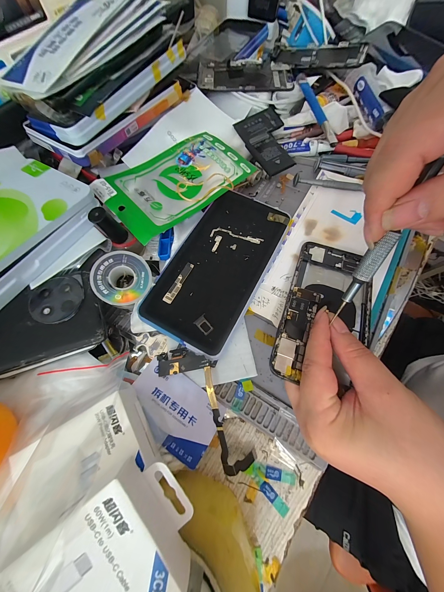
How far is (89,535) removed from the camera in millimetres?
107

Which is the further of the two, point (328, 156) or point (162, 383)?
point (328, 156)

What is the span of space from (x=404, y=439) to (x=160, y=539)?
14.9 centimetres

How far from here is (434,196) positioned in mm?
104

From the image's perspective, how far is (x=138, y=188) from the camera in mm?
240

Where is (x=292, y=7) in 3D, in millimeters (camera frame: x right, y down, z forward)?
(129, -526, 373)

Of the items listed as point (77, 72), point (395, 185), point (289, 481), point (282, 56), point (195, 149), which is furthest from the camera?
point (282, 56)

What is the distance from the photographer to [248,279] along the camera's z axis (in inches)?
8.80

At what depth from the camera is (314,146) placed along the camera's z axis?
0.289 m

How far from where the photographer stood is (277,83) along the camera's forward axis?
31.1 centimetres

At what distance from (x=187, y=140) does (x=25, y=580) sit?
397 mm

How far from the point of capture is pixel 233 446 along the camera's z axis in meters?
0.187

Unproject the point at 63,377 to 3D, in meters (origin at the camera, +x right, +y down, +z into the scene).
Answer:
(-0.139, 0.071, 0.179)

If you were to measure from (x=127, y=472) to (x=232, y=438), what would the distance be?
3.78 inches

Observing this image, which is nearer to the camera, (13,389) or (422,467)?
(422,467)

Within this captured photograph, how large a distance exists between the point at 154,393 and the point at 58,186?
0.220 meters

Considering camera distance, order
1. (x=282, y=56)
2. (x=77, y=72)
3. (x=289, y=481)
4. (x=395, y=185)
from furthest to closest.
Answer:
1. (x=282, y=56)
2. (x=77, y=72)
3. (x=289, y=481)
4. (x=395, y=185)

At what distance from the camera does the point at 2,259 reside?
0.540 ft

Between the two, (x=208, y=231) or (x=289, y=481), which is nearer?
(x=289, y=481)

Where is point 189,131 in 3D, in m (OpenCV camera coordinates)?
(-0.045, -0.230, 0.286)

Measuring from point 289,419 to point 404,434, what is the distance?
8.7 centimetres

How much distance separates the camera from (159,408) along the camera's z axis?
0.592 ft

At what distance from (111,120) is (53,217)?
0.427 feet
